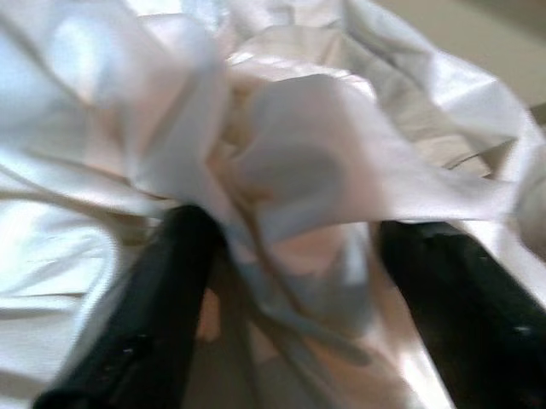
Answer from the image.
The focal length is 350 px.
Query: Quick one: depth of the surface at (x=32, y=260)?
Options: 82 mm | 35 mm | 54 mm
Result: 82 mm
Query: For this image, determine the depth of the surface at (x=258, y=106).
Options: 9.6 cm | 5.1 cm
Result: 9.6 cm
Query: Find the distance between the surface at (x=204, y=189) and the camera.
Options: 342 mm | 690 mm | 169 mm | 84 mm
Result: 84 mm
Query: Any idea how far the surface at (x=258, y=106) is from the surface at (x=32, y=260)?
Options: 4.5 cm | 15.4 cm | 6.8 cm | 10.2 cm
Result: 6.8 cm
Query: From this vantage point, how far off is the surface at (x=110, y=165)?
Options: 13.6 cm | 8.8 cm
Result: 8.8 cm
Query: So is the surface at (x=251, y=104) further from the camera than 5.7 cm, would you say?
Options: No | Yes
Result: Yes
